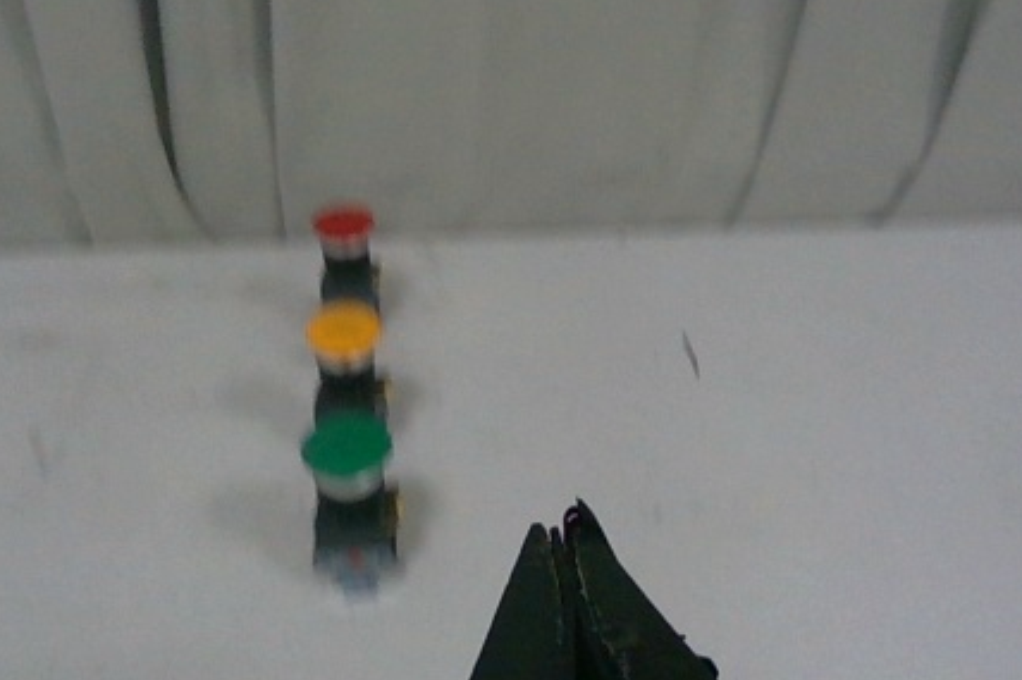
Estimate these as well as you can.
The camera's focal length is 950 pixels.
Would the yellow cap make it through a 0.02 m-wide passage?
1: Yes
2: No
2: No
